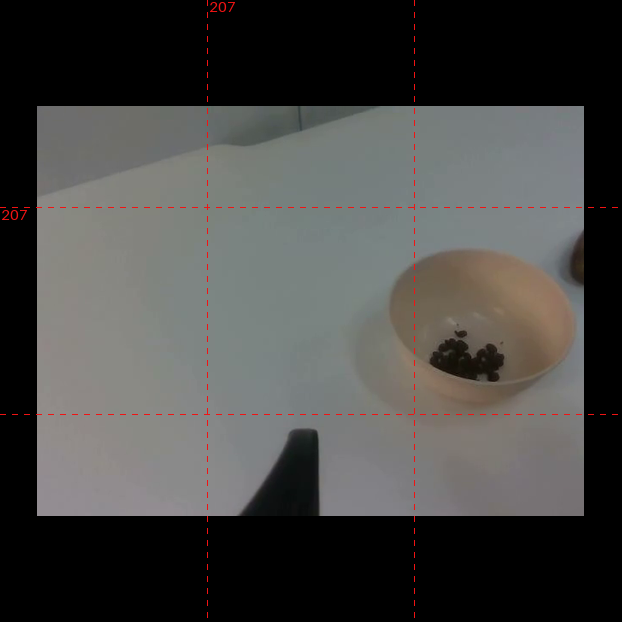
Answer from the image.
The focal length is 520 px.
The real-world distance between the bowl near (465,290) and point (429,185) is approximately 215 millimeters.
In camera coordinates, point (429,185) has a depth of 655 millimeters.
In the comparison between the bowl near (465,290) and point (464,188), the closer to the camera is the bowl near (465,290).
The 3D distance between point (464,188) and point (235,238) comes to 286 millimeters.
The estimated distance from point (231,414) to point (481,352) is 232 millimeters.
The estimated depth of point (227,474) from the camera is 421 millimeters.
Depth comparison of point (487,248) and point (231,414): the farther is point (487,248).
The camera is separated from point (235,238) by 609 millimeters.
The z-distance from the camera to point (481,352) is 478 millimeters.
